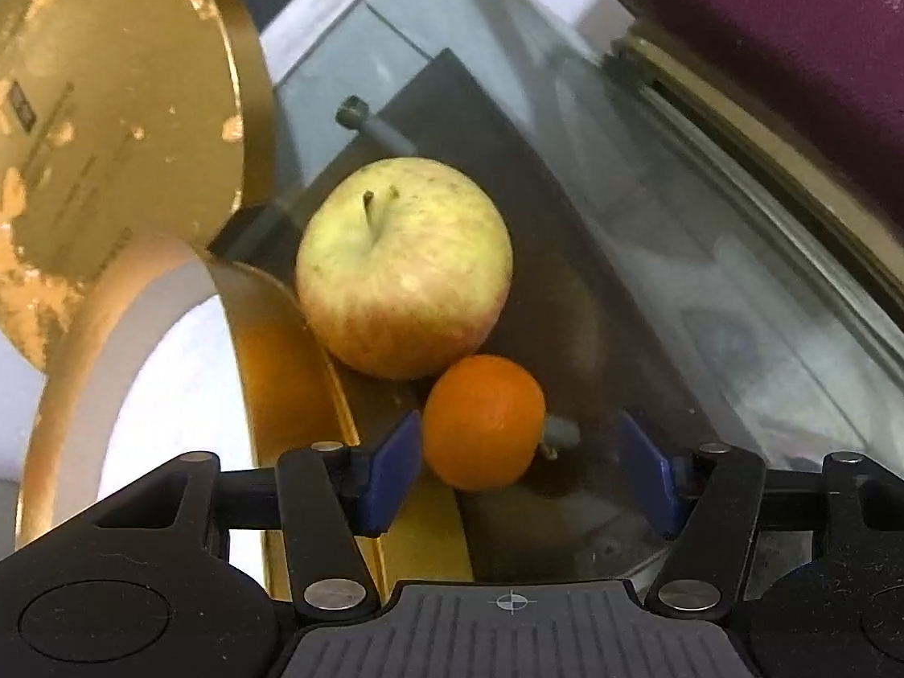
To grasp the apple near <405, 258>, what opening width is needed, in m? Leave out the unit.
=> 0.072
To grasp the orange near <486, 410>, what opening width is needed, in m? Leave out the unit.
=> 0.036
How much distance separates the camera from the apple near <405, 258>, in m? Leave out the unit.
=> 0.182
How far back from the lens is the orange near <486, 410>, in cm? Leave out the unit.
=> 17.3
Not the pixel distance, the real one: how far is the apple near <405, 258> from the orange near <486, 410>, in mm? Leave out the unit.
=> 52
